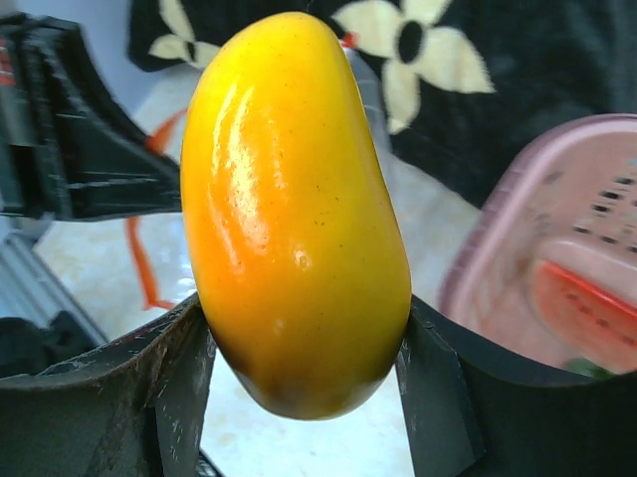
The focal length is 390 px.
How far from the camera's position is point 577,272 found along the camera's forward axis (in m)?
0.363

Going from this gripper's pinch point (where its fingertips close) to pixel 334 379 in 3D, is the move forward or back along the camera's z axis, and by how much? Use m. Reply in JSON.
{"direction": "back", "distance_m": 0.045}

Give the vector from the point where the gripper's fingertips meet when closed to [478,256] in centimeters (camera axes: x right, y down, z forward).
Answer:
(10.0, -1.1, 8.5)

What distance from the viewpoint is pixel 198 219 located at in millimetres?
103

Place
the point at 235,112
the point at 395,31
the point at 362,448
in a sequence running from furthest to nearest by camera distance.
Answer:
the point at 362,448 → the point at 395,31 → the point at 235,112

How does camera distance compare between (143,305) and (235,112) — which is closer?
(235,112)

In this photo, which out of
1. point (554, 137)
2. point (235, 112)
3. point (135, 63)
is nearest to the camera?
point (235, 112)

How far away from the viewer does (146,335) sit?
9.5 cm

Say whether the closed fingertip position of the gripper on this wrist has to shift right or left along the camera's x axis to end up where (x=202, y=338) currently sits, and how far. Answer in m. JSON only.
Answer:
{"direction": "left", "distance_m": 0.031}

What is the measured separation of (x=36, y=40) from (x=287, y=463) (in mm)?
409

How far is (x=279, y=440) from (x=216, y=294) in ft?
1.212

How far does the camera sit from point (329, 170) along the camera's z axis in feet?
0.308

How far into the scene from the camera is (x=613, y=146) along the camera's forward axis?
0.787ft

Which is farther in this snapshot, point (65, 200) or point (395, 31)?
point (395, 31)

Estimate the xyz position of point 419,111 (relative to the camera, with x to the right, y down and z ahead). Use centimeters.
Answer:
(9.4, -12.1, 36.1)

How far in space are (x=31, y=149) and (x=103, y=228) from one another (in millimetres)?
440

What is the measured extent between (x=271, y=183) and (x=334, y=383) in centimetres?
5.5

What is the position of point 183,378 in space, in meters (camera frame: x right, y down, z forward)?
(-0.034, 0.035, 0.098)

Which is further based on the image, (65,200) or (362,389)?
(65,200)

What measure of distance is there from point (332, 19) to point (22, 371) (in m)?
0.483

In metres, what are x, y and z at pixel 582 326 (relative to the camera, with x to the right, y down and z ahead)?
(0.214, 0.069, 0.312)

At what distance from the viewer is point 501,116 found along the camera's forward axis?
0.308 m

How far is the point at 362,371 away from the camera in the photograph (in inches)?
4.17

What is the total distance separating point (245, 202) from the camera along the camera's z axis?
9.6 cm

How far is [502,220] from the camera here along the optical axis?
236 mm

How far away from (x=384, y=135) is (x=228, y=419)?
359 mm

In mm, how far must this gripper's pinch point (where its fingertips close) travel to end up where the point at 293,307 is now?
53
